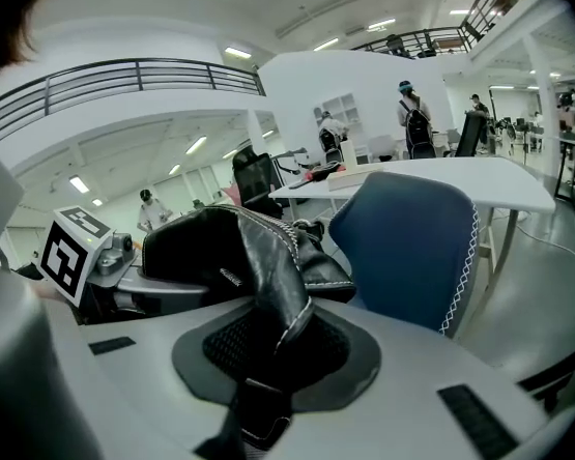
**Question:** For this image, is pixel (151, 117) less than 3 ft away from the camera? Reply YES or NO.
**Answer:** NO.

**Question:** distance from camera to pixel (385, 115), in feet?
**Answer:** 7.1

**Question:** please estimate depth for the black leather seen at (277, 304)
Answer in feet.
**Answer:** 0.3

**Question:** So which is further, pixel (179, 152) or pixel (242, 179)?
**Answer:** pixel (179, 152)

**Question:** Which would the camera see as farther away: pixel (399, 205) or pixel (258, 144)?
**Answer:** pixel (258, 144)

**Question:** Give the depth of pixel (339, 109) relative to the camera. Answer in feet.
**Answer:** 8.3

